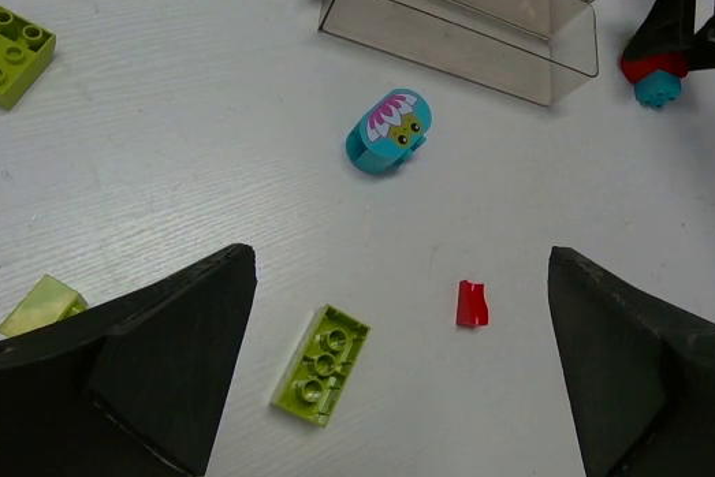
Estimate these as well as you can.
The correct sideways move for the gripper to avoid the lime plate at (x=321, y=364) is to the right.
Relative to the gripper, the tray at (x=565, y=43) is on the right.
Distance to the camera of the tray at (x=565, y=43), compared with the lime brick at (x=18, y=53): farther.
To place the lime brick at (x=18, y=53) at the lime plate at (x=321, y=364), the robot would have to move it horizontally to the right in the image.
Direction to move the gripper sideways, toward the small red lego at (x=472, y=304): right.
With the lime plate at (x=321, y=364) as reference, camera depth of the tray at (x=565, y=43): farther.
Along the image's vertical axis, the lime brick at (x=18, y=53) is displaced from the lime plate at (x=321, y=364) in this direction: up.
